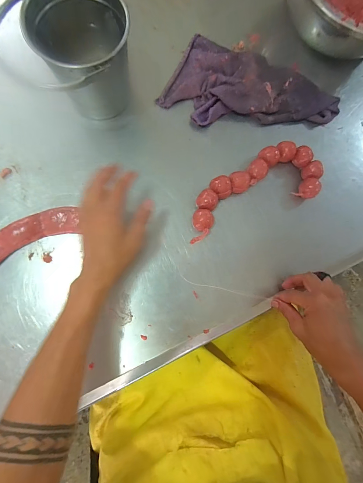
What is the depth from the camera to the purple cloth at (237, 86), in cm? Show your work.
Opposite edges: (174, 71), (330, 122)
Physical span parallel to the image plane ≈ 30.2 cm
Span in the image = sqrt((330 - 174)^2 + (122 - 71)^2) = 164 px
Focal length ≈ 260 px
Depth = focal length * physical span / span in the image = 260 * 30.2 / 164 = 47.9 cm
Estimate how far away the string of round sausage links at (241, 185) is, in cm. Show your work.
Opposite edges: (192, 217), (323, 166)
Physical span parallel to the image plane ≈ 24.4 cm
Span in the image = sqrt((323 - 192)^2 + (217 - 166)^2) = 141 px
Depth = focal length * physical span / span in the image = 260 * 24.4 / 141 = 45.0 cm
